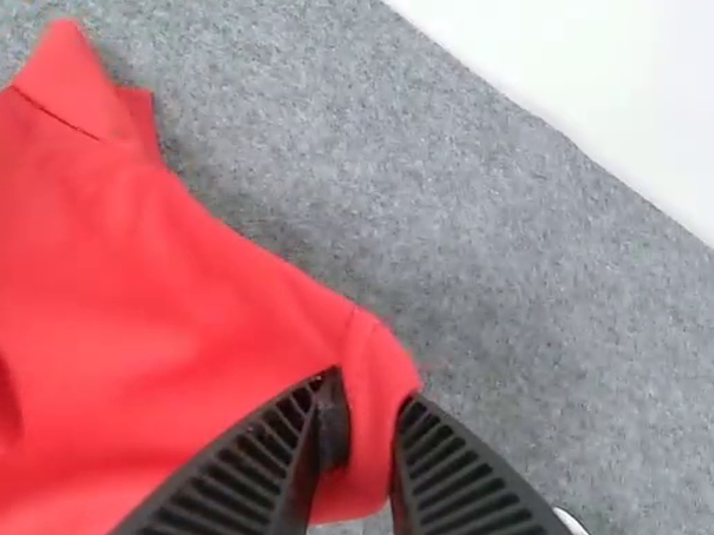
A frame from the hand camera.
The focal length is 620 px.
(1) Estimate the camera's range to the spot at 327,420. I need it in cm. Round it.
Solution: around 12 cm
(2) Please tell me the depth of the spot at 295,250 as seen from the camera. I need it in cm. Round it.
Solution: around 36 cm
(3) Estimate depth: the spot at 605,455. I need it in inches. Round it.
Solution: around 15 in
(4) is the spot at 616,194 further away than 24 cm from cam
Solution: yes
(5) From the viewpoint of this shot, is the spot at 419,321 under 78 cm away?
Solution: yes
